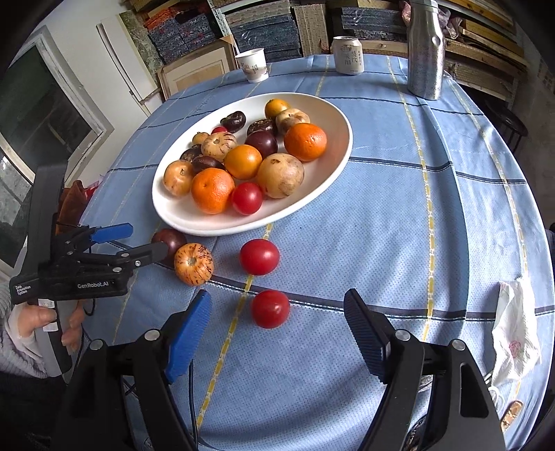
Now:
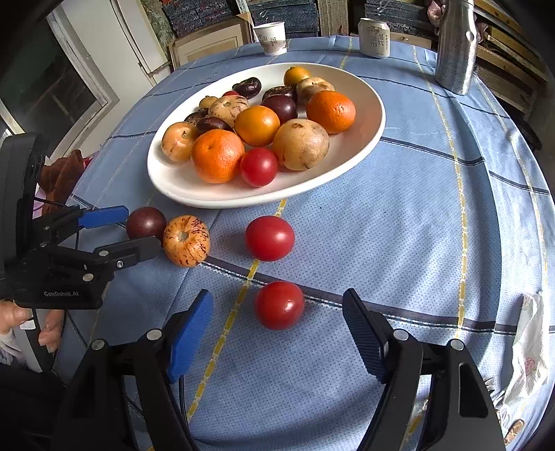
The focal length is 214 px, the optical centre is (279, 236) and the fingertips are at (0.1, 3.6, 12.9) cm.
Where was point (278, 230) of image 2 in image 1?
[266, 250]
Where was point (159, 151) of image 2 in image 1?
[161, 187]
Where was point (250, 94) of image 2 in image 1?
[237, 128]
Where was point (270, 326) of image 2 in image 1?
[264, 326]
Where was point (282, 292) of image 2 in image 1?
[272, 298]
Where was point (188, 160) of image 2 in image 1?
[187, 194]
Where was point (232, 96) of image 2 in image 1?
[220, 133]
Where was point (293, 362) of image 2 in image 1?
[285, 355]
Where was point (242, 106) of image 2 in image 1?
[230, 143]
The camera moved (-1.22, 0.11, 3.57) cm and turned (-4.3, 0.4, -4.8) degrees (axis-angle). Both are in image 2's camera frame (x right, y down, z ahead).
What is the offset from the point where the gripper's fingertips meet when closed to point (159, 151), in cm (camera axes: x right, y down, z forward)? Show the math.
Match in image 1: (161, 187)
Lens distortion: too large to triangulate
Depth ~ 20.2 cm
Right of the camera ~ -13.6 cm
Down from the camera ~ -9.7 cm
Offset = (right, down, depth) - fingertips = (-13.6, -9.7, 20.2) - (0.1, 3.6, 12.9) = (-13.7, -13.3, 7.3) cm
Between the fingers? no
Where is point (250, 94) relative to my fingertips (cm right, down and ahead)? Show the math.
Match in image 1: (237, 128)
Lens distortion: too large to triangulate
Depth ~ 23.9 cm
Right of the camera ~ -3.8 cm
Down from the camera ~ -19.0 cm
Offset = (right, down, depth) - fingertips = (-3.8, -19.0, 23.9) - (0.1, 3.6, 12.9) = (-3.9, -22.6, 11.0) cm
Between the fingers? no
